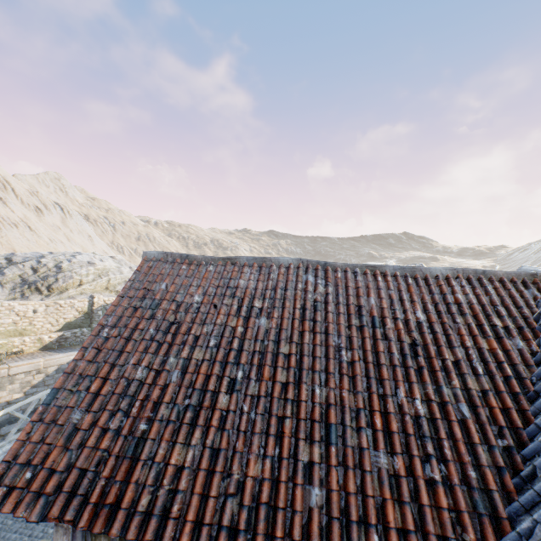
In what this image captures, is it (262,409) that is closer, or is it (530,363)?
(262,409)

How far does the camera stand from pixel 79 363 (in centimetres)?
423

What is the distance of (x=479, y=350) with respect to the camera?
4.07 meters

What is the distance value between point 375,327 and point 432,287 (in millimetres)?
1530

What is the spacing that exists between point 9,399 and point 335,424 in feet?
60.6

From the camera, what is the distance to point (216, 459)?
3213 millimetres

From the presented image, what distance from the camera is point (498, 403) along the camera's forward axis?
3.54 m

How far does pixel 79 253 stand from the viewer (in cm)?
2991

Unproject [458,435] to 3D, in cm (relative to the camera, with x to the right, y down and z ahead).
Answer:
(226, 199, 326)

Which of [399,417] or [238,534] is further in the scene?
[399,417]

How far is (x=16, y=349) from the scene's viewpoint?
634 inches

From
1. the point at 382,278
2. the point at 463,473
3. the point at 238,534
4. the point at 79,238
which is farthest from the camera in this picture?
the point at 79,238

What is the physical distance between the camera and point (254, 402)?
368 cm

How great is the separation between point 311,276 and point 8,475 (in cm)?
499

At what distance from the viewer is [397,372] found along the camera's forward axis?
385cm

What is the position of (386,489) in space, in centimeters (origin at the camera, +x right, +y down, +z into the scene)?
(125, 237, 292)

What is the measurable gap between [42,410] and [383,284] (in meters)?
5.68

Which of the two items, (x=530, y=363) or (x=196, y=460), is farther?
(x=530, y=363)

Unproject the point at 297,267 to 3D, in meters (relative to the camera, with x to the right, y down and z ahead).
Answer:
(0.54, -0.05, 5.52)

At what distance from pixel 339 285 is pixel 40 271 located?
29201 millimetres

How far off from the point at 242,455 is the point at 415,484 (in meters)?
1.95

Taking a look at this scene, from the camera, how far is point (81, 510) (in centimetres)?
295

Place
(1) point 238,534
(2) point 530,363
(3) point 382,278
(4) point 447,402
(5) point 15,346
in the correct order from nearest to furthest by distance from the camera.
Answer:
1. (1) point 238,534
2. (4) point 447,402
3. (2) point 530,363
4. (3) point 382,278
5. (5) point 15,346
